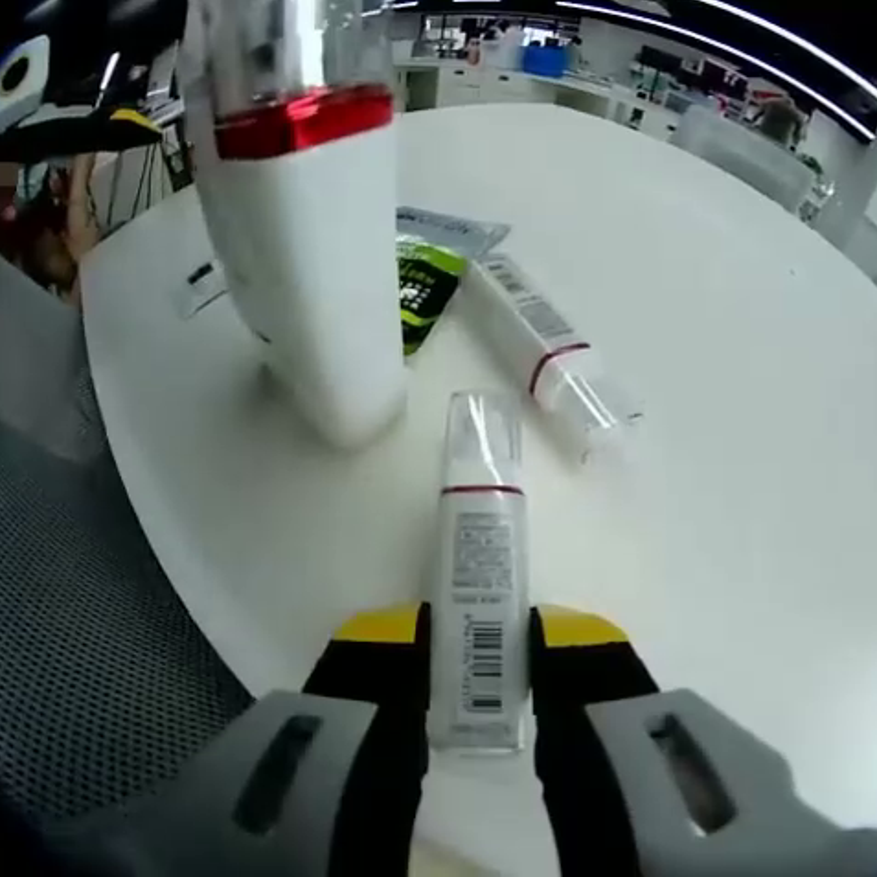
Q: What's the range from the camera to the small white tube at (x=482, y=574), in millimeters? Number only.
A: 102
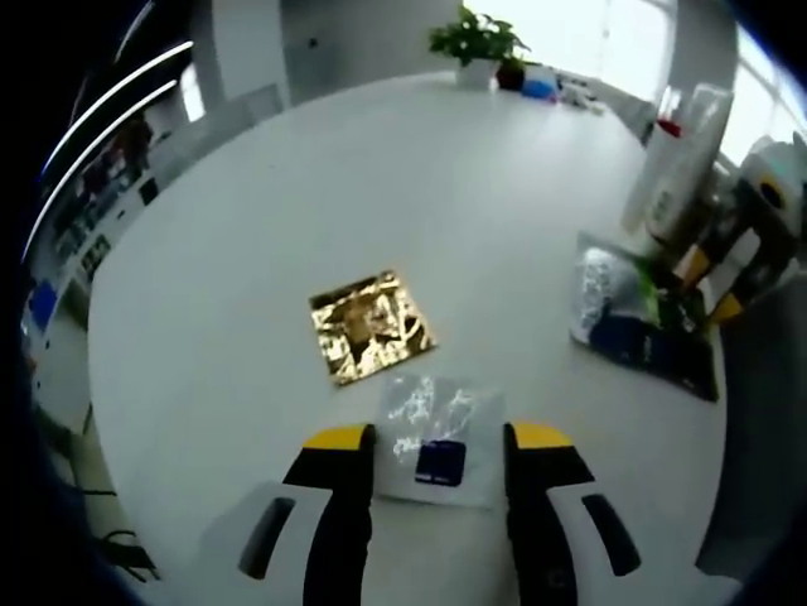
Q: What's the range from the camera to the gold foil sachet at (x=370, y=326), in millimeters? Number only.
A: 156
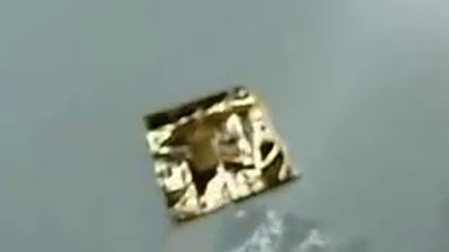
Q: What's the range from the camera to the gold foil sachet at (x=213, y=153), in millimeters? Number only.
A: 162
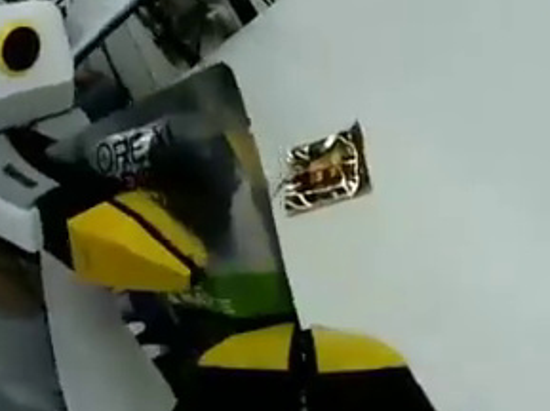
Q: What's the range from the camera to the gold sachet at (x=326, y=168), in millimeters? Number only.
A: 288
